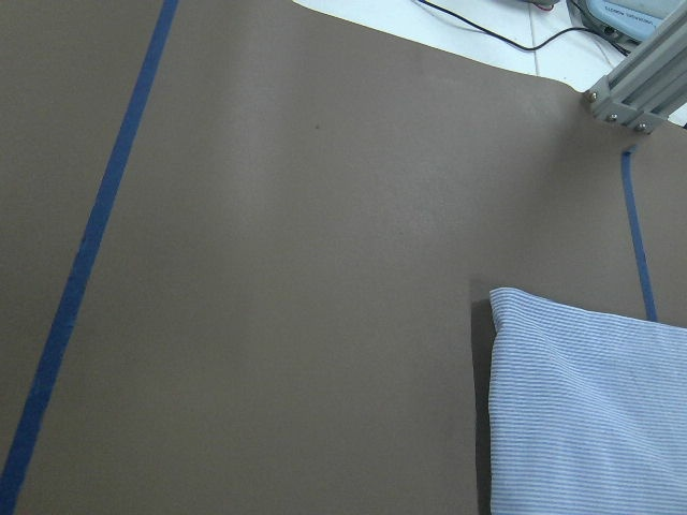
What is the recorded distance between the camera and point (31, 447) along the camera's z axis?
236 millimetres

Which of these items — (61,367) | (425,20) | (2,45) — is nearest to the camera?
(61,367)

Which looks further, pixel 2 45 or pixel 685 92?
pixel 685 92

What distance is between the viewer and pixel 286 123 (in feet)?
1.16

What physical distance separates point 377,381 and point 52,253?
0.20 m

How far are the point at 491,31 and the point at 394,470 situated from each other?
22.06 inches

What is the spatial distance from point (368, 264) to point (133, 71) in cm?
20.4

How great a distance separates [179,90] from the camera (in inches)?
13.36

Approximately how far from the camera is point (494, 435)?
298 millimetres

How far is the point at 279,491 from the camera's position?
0.26 m

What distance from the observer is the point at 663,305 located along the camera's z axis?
38.9cm

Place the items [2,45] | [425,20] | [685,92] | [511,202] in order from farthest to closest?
[425,20] → [685,92] → [511,202] → [2,45]

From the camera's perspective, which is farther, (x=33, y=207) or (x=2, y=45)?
(x=2, y=45)

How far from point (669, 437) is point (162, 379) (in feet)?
1.09

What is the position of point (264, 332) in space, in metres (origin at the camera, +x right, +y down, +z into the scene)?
(-0.046, 0.042, 0.290)

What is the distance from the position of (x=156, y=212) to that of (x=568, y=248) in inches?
11.71

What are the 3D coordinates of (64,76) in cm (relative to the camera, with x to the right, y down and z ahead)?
(-17.9, -11.8, 31.9)

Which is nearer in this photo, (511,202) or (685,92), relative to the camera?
(511,202)

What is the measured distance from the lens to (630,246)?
0.40 metres

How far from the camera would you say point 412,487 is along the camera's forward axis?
0.918ft

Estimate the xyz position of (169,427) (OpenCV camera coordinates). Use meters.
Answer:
(-0.090, 0.086, 0.257)

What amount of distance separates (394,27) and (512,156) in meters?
0.27

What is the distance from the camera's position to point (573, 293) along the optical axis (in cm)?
36.9
